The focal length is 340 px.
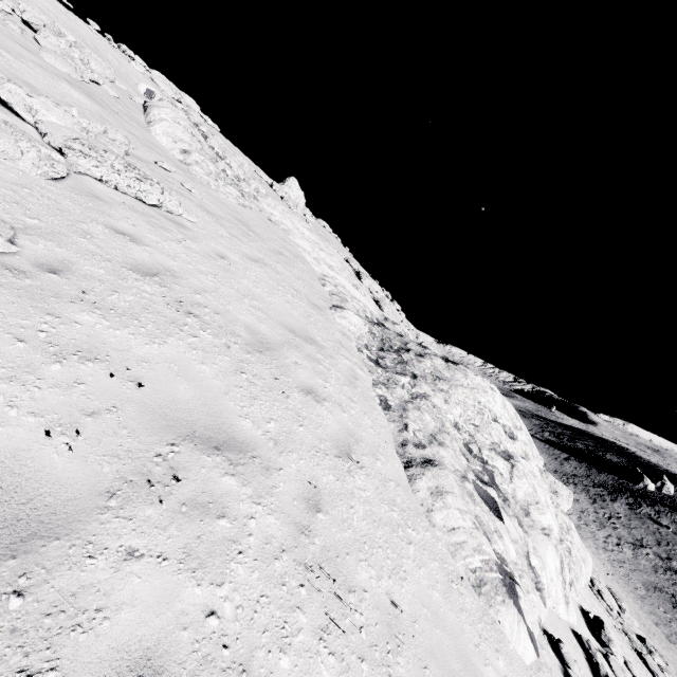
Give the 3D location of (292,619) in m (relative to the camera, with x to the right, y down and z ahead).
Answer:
(-0.40, 2.42, 2.91)

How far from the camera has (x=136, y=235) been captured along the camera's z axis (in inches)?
245

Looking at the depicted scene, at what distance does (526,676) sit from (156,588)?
5.42 metres

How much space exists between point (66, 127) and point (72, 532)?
8.15 meters

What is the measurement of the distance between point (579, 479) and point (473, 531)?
6101 cm

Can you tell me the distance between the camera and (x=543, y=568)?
7.73 m

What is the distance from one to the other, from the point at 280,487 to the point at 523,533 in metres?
6.94

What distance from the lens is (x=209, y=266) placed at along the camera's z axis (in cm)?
731

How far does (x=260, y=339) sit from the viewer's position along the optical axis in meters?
6.23

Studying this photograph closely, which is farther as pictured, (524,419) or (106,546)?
(524,419)

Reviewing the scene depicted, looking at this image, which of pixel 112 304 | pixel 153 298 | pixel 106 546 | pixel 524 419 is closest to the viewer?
pixel 106 546

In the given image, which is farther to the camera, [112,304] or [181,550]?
[112,304]

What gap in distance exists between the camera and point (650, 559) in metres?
37.0

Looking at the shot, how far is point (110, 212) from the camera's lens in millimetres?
6234

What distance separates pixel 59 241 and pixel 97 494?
149 inches

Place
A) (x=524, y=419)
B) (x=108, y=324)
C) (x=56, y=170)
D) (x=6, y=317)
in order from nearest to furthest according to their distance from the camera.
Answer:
(x=6, y=317) → (x=108, y=324) → (x=56, y=170) → (x=524, y=419)

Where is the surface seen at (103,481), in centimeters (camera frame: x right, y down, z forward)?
(-187, 114, 269)

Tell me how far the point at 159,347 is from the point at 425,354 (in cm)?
874

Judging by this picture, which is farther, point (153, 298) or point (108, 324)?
point (153, 298)

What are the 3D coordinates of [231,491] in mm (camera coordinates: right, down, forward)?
(-1067, 1520, 3365)

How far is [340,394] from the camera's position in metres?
6.78

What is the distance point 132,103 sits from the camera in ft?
47.1

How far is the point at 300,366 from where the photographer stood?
6434 millimetres
